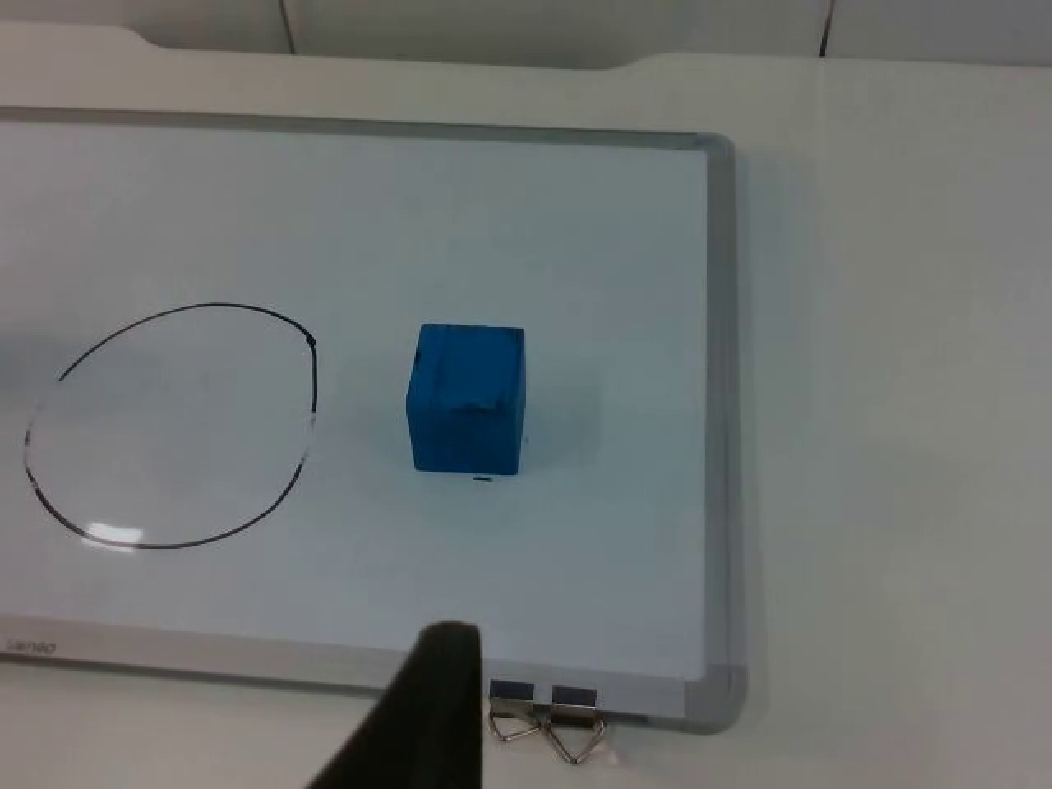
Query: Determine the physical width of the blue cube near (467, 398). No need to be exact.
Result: 0.05 m or so.
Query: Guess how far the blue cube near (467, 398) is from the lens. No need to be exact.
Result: Roughly 0.44 m.
